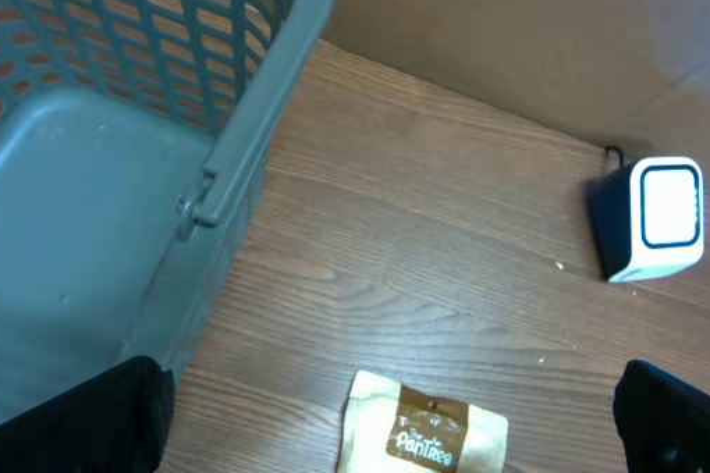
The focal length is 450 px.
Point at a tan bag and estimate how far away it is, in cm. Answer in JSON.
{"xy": [414, 431], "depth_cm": 41.3}
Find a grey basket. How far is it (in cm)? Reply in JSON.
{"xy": [117, 75], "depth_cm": 39.5}
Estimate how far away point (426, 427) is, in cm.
41.5
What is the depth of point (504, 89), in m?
0.535
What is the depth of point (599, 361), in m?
0.480
